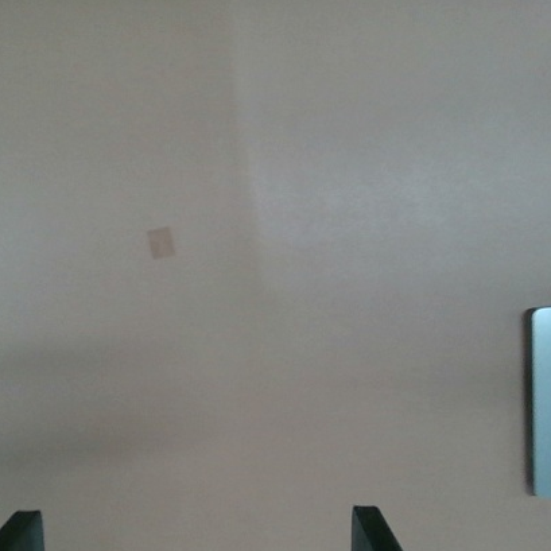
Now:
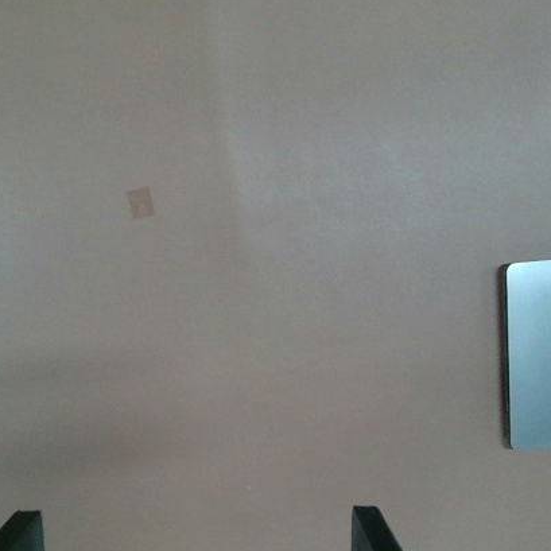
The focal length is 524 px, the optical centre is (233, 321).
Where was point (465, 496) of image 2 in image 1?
[487, 543]
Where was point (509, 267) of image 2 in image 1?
[536, 312]
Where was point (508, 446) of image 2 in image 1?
[531, 492]
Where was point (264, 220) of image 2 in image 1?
[287, 261]
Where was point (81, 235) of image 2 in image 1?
[100, 274]
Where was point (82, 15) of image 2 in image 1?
[105, 52]
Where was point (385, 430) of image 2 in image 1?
[407, 475]
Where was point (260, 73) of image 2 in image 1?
[285, 112]
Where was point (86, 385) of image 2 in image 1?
[102, 427]
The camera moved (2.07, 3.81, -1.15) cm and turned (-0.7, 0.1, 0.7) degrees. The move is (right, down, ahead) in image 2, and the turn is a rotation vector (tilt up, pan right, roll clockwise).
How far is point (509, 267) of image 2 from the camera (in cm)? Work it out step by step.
Match in image 1: (536, 312)
Lens distortion: small
With the camera's turn undone = (536, 312) rotated by (0.7, -0.1, -0.7) degrees = (535, 302)
Disparity in y = 302 - 267 = 35 px
Pixels from centre = 302 - 321 = -19 px
Depth = (focal length · move down - pixels from centre · move ahead) / disparity = (524 · 3.81 - (-19) · (-1.15)) / 35 = (1996.44 - 21.85) / 35 = 1974.59 / 35 = 56.4 cm
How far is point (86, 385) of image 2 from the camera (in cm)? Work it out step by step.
Match in image 1: (102, 427)
Lens distortion: small
With the camera's turn undone = (102, 427) rotated by (0.7, -0.1, -0.7) degrees = (103, 422)
Disparity in y = 422 - 385 = 37 px
Pixels from centre = 422 - 321 = 101 px
Depth = (focal length · move down - pixels from centre · move ahead) / disparity = (524 · 3.81 - 101 · (-1.15)) / 37 = (1996.44 - (-116.15)) / 37 = 2112.59 / 37 = 57.1 cm
